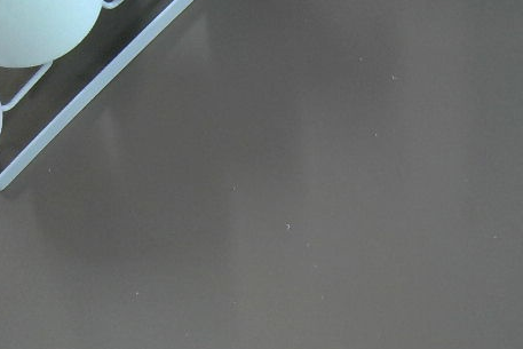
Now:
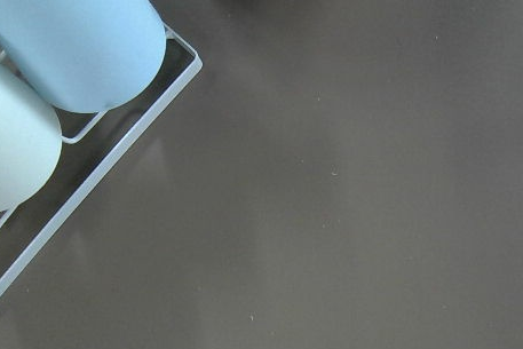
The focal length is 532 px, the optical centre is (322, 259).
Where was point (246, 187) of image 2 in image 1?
[296, 81]
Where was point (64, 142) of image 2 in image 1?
[103, 6]
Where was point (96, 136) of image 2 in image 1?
[135, 5]
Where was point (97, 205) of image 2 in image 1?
[131, 83]
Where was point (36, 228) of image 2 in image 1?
[62, 101]
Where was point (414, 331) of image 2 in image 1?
[460, 259]
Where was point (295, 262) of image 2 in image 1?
[341, 171]
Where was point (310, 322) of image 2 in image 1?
[350, 237]
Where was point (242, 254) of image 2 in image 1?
[284, 156]
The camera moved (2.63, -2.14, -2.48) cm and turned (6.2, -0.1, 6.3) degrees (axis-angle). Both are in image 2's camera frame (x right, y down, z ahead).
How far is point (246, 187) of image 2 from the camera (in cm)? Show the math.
Same point in image 1: (296, 81)
Lens distortion: small
Without the rotation = (296, 81) rotated by (-6.2, 0.1, -6.3) degrees = (282, 147)
Shift in y = 147 − 187 = -40 px
Pixels from centre = 147 − 259 = -112 px
Depth = (focal length × move down − pixels from centre × move ahead) ÷ shift = (532 × (-2.14) − (-112) × (-2.48)) ÷ (-40) = (-1138.48 − 277.76) ÷ (-40) = -1416.24 ÷ (-40) = 35.4 cm
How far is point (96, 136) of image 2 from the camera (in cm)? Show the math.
Same point in image 1: (135, 5)
Lens distortion: small
Without the rotation = (135, 5) rotated by (-6.2, 0.1, -6.3) degrees = (121, 93)
Shift in y = 93 − 136 = -43 px
Pixels from centre = 93 − 259 = -166 px
Depth = (focal length × move down − pixels from centre × move ahead) ÷ shift = (532 × (-2.14) − (-166) × (-2.48)) ÷ (-43) = (-1138.48 − 411.68) ÷ (-43) = -1550.16 ÷ (-43) = 36.1 cm
